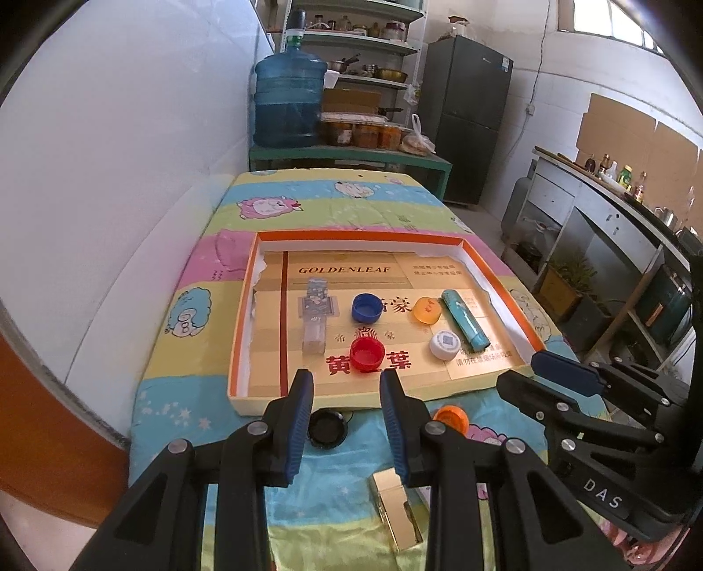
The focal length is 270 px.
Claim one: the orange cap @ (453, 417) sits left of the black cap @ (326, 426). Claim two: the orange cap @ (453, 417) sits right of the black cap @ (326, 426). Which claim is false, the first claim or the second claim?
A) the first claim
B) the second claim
A
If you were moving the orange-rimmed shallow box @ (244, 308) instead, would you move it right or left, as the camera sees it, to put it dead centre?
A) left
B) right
B
